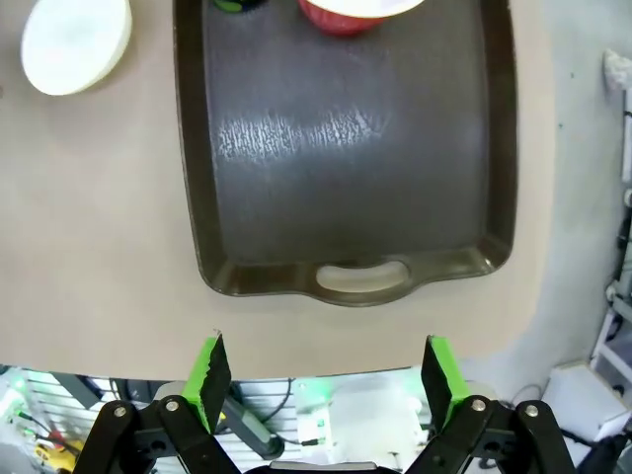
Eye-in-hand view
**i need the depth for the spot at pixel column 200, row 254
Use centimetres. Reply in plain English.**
It's 29.5 centimetres away.

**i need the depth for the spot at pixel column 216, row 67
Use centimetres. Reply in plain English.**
It's 27.0 centimetres away.

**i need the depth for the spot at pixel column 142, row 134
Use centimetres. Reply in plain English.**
It's 28.6 centimetres away.

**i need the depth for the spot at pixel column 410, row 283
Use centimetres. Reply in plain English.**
It's 31.7 centimetres away.

